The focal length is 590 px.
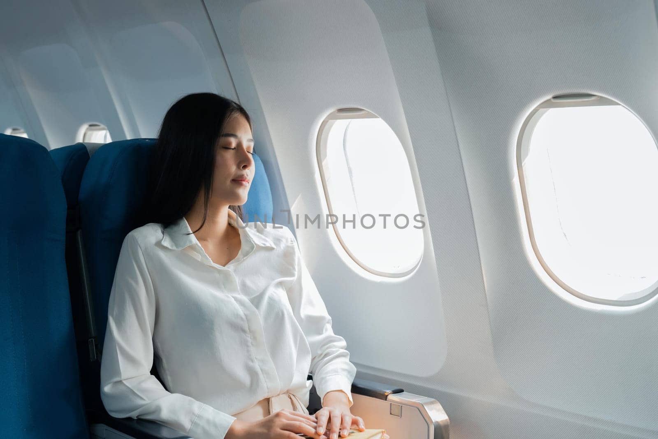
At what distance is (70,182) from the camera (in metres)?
2.16

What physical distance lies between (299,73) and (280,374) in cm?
148

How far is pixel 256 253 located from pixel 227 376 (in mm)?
486

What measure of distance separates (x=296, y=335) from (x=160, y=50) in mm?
2181

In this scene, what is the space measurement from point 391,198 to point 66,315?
191cm

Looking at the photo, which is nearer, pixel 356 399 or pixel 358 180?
pixel 356 399

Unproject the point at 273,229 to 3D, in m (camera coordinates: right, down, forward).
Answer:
(-0.23, 0.04, 2.41)

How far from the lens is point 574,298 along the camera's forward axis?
2457 millimetres

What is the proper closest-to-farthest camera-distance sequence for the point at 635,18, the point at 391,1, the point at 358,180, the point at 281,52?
1. the point at 635,18
2. the point at 391,1
3. the point at 281,52
4. the point at 358,180

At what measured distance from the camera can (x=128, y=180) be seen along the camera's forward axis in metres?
2.08

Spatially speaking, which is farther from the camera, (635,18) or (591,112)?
(591,112)

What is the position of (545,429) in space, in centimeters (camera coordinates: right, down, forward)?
(90, 88, 247)

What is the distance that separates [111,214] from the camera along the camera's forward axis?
2.04 meters

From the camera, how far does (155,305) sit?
197cm

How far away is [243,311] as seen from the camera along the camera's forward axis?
2.07 metres

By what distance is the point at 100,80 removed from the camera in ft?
13.6

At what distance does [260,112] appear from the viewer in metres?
3.09

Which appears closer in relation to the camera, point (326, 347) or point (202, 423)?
point (202, 423)

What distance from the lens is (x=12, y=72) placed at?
4672 millimetres

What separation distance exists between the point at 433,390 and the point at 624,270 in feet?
3.32

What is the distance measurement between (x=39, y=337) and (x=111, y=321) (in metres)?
0.23

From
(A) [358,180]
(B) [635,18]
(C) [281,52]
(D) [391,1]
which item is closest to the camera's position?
(B) [635,18]

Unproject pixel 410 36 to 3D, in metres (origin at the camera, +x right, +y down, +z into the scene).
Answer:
(0.32, -0.72, 2.33)
